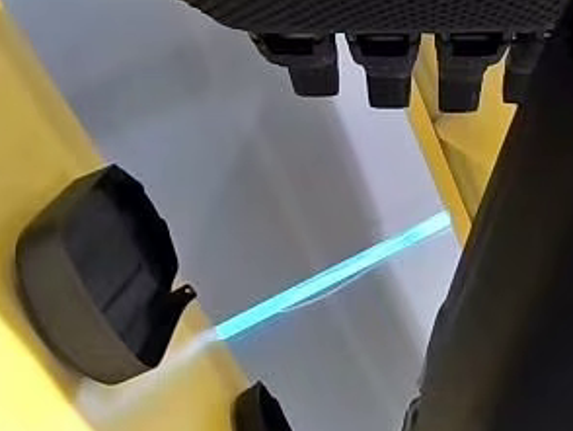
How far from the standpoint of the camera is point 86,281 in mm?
506

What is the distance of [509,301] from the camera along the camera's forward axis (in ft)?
0.24

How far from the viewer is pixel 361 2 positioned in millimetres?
74

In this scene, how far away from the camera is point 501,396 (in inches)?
2.96

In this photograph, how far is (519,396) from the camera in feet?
0.24

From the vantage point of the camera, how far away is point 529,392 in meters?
0.07

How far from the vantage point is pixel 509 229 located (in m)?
0.07

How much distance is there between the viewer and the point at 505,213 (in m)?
0.07
